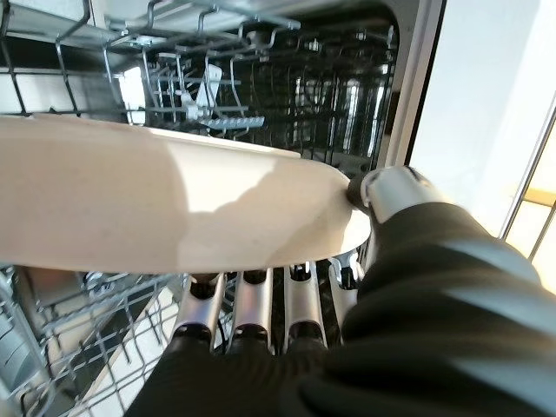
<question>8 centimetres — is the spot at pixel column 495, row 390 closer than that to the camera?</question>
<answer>Yes.</answer>
